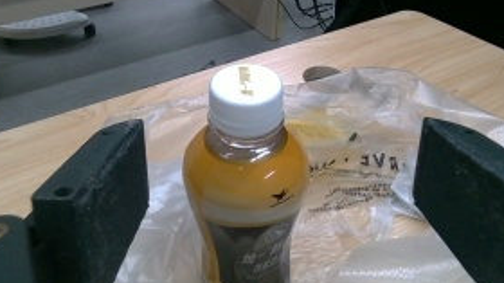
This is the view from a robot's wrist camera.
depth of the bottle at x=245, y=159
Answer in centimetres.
I'd estimate 16.0 centimetres.
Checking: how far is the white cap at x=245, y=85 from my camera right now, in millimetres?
Maybe 154 millimetres.
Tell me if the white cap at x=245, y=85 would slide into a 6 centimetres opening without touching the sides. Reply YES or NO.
YES
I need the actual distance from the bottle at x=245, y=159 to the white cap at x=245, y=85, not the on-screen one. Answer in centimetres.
roughly 3.0 centimetres
